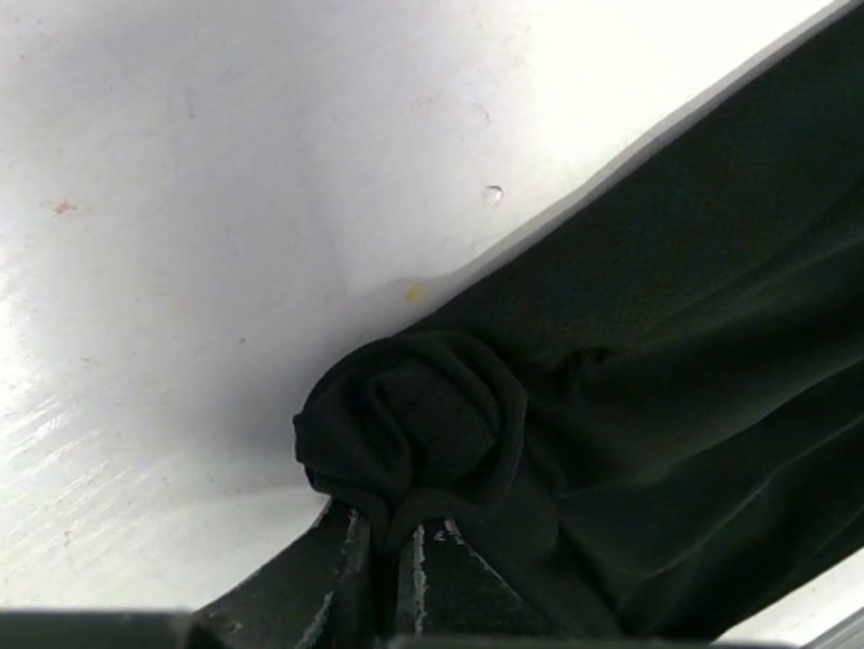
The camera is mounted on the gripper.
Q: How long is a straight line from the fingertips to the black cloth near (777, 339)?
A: 3.6 inches
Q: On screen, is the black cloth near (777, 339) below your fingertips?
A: no
